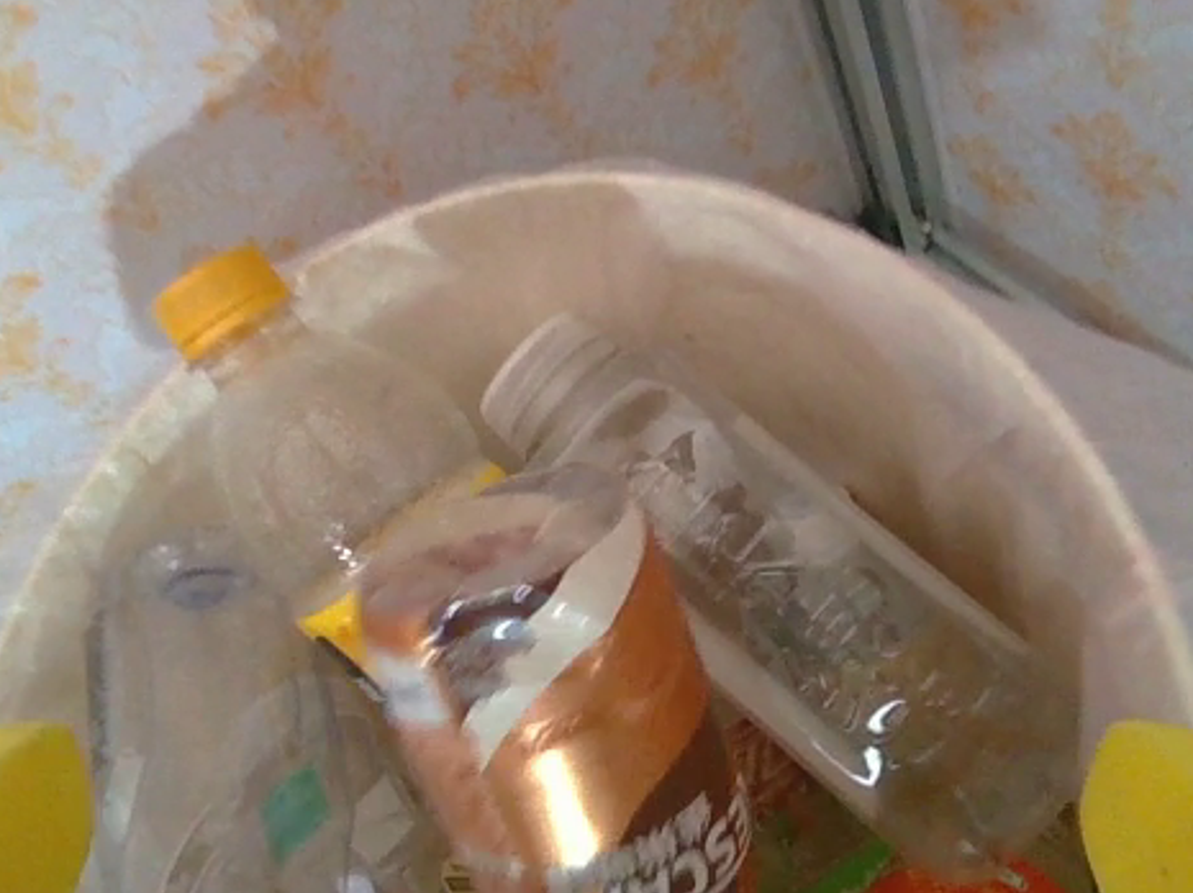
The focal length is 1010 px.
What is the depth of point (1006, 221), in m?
0.52
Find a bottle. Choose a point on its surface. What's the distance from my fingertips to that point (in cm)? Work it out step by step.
Where the fingertips would meet: pixel (586, 769), depth ≈ 9.3 cm
Bottle: pixel (524, 619), depth ≈ 17.0 cm
Ahead = object depth - fingertip depth = 17.0 - 9.3 = 7.7 cm
Right of the fingertips ≈ -1.0 cm
Down from the fingertips ≈ 0.3 cm
Distance = sqrt(ahead^2 + right^2 + down^2) = sqrt(7.7^2 + (-1.0)^2 + 0.3^2) = 7.8 cm
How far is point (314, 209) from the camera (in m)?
0.39
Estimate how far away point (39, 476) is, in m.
0.39
